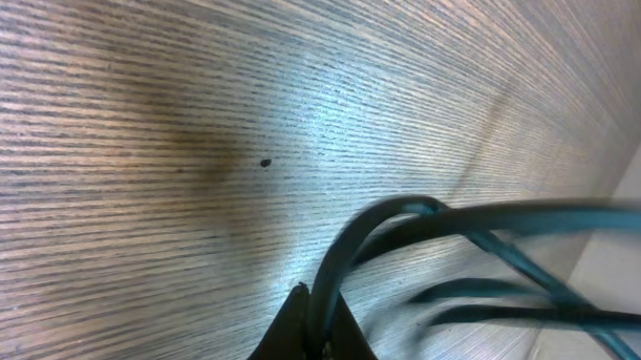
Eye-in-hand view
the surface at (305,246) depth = 14.0 cm
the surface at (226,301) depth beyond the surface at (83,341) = 2.8 cm
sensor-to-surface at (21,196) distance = 7.5 cm
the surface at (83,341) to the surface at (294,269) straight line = 7.3 cm
